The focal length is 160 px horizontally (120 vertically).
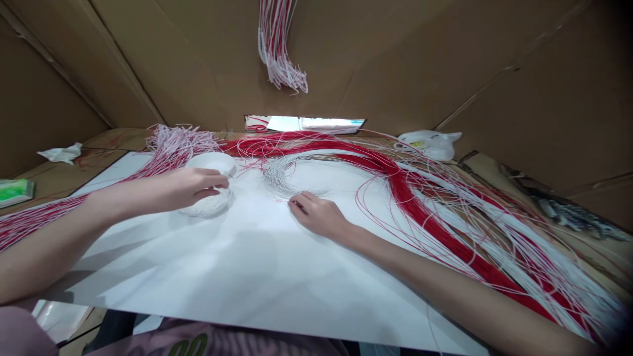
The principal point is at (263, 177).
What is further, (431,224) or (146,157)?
(146,157)

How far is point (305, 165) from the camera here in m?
0.444

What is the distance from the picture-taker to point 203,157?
40.5 cm

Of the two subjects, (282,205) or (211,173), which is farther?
(282,205)

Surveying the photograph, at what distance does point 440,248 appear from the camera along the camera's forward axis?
28.0 cm

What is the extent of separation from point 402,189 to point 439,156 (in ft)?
0.771

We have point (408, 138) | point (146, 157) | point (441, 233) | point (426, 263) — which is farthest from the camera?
point (408, 138)

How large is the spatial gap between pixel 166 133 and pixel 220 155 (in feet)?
0.580

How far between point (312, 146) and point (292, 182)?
0.666 feet

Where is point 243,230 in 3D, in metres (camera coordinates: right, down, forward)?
(-0.038, 0.135, 0.298)

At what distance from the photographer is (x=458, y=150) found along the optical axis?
475 mm

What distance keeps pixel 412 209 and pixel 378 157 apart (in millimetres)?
198

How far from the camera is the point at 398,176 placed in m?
0.392

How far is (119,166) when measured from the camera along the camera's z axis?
1.432 ft

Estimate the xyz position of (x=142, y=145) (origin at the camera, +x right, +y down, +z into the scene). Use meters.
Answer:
(-0.386, -0.133, 0.496)

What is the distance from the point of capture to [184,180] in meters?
0.189

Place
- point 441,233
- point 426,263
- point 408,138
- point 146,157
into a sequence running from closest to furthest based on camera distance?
point 426,263 < point 441,233 < point 146,157 < point 408,138

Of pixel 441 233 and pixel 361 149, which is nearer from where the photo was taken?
pixel 441 233

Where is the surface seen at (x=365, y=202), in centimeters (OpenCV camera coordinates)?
(22.8, 7.5, 35.1)

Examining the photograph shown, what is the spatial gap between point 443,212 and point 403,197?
0.077 metres

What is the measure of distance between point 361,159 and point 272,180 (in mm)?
284

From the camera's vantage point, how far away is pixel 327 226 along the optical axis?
0.877ft

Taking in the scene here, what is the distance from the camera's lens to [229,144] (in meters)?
0.499
